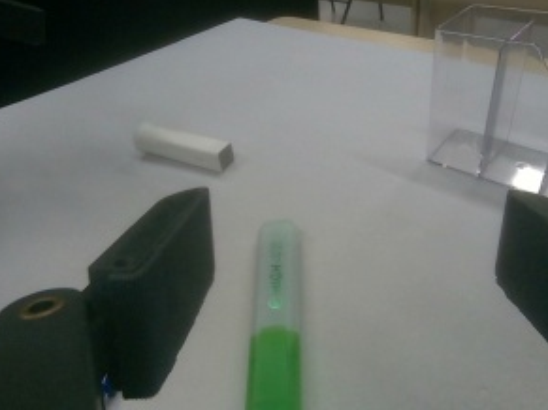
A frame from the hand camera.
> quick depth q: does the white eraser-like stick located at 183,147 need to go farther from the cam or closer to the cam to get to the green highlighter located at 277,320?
Closer
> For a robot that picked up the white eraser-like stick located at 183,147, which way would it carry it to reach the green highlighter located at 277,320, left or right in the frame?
Right
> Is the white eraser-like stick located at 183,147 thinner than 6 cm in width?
Yes
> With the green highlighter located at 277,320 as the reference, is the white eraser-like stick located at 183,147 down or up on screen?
Up
